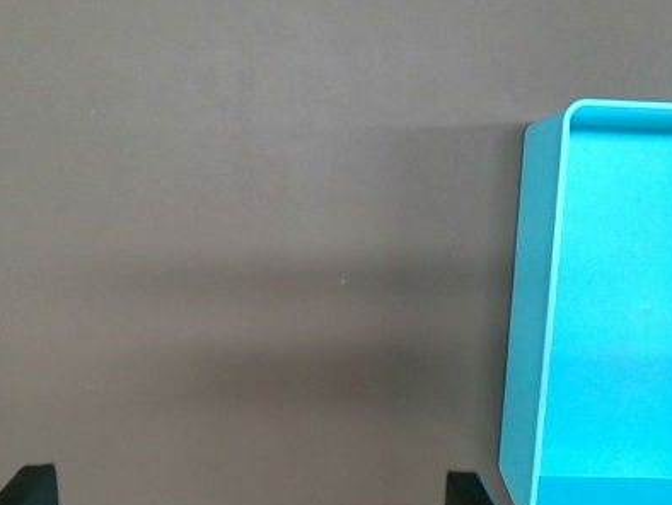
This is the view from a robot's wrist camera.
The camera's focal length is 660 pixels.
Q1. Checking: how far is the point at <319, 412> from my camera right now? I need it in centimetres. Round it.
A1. 56 cm.

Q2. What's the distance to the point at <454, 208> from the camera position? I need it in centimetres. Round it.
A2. 54 cm.

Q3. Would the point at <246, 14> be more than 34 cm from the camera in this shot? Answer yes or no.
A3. Yes.

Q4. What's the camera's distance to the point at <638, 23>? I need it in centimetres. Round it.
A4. 52 cm.

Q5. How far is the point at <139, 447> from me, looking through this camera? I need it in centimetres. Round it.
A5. 55 cm.

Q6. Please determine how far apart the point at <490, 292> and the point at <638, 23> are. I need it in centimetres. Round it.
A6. 24 cm.

